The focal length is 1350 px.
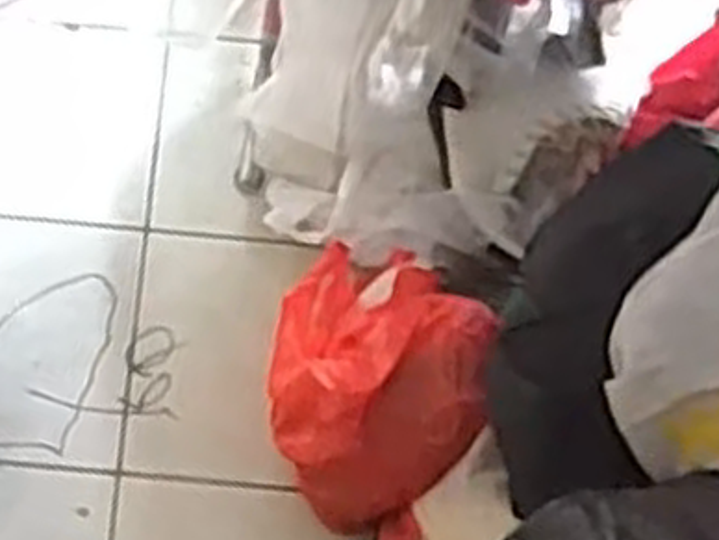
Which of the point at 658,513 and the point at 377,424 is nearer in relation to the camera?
the point at 658,513

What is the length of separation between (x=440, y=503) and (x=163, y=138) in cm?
63.5

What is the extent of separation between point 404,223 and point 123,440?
1.351 feet

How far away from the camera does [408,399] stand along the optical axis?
1346mm

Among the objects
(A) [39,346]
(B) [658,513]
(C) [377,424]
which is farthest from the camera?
(A) [39,346]

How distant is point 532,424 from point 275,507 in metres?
0.35

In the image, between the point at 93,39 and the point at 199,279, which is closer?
the point at 199,279

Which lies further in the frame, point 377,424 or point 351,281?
point 351,281

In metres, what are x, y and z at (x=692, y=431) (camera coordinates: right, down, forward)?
(0.283, 0.139, 1.200)

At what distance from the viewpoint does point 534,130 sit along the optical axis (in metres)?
1.54

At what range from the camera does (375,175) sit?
1565 mm

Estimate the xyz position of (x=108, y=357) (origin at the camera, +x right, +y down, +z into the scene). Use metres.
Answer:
(-0.295, 0.103, 1.562)

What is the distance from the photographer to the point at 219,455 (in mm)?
1514

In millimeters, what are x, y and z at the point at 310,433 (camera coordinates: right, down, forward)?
(-53, 172, 1426)

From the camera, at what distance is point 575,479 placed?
4.082 ft

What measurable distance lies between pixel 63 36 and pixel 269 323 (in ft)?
1.69

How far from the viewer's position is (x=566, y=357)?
125.5 cm

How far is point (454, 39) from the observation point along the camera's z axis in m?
1.46

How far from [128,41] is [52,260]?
33.9cm

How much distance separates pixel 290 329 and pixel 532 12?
42.1 centimetres

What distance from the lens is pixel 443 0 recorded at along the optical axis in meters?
1.39

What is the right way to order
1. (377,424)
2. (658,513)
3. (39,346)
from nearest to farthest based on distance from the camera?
(658,513)
(377,424)
(39,346)

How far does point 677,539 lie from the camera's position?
1.08m
